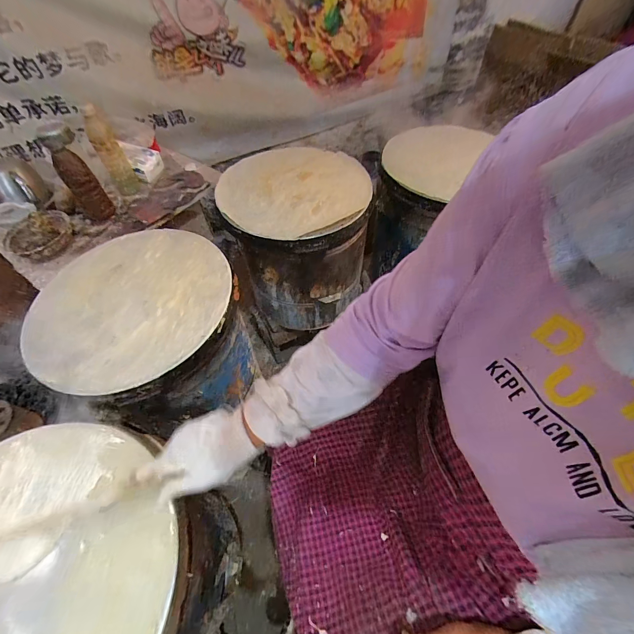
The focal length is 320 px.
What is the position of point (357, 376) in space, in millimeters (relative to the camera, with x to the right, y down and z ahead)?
(50, 72, 385)

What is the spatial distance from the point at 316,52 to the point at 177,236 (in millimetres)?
858

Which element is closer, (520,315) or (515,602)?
(520,315)

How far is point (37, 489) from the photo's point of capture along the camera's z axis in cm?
42.0

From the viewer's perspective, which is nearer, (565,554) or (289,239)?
(565,554)

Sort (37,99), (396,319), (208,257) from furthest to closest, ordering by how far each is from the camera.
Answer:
(37,99)
(208,257)
(396,319)

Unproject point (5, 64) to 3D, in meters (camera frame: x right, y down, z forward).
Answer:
(-0.786, -0.636, 0.801)

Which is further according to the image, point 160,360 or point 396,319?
point 160,360

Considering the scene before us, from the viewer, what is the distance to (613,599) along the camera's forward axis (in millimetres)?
182

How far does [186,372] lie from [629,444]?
55.3cm

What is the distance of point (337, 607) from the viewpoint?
1.528 ft

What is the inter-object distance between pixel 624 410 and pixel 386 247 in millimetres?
836

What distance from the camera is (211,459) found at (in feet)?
1.254

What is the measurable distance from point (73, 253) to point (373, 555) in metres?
0.894

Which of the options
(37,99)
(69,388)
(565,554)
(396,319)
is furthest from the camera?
(37,99)

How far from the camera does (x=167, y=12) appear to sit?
84.3 cm

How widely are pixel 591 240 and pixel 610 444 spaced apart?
13.9 centimetres

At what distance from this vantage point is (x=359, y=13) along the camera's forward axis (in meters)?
1.035

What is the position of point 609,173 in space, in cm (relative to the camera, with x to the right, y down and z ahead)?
(14.6, -7.2, 15.9)

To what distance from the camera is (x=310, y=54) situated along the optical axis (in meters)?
1.055

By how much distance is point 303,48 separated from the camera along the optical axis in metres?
1.033

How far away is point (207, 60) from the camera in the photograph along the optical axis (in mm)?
957

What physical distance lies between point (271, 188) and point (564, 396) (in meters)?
0.712
